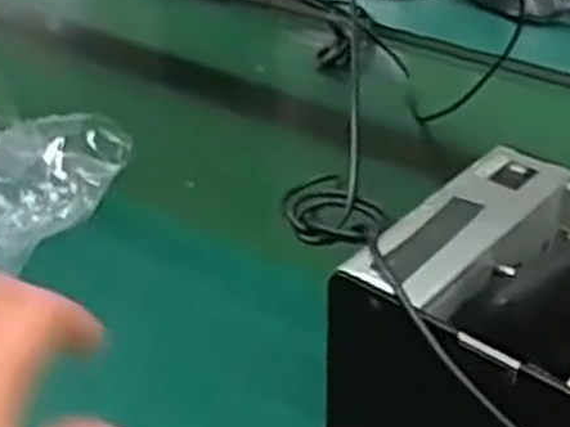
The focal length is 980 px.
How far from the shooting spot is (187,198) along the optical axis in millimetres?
721

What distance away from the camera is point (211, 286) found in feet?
2.131

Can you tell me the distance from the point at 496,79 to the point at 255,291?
268mm

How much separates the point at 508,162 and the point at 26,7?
1165 millimetres

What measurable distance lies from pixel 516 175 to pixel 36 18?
1160 millimetres

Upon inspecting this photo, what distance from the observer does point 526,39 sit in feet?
3.321

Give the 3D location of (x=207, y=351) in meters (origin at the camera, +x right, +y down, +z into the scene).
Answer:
(-0.047, 0.085, 0.601)

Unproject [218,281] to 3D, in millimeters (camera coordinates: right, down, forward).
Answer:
(-45, 45, 652)

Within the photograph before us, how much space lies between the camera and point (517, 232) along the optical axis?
1.379 ft

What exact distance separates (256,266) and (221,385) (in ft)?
0.341

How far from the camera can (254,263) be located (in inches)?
25.99

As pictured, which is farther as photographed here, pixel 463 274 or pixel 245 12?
pixel 245 12

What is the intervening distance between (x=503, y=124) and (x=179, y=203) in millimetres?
260

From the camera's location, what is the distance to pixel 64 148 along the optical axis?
62.4 cm

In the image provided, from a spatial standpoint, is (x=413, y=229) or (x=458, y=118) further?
(x=458, y=118)

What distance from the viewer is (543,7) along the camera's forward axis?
99.0cm

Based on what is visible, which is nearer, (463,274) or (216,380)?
(463,274)

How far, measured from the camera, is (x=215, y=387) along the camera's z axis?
22.61 inches

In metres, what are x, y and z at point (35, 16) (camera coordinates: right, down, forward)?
(-0.372, -0.295, 1.461)

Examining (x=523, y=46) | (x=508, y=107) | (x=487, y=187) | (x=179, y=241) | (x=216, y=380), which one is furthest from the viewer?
(x=523, y=46)

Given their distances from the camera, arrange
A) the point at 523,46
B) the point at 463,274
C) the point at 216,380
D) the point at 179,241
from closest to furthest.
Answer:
1. the point at 463,274
2. the point at 216,380
3. the point at 179,241
4. the point at 523,46

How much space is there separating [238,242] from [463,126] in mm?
222

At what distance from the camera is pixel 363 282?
1.242ft
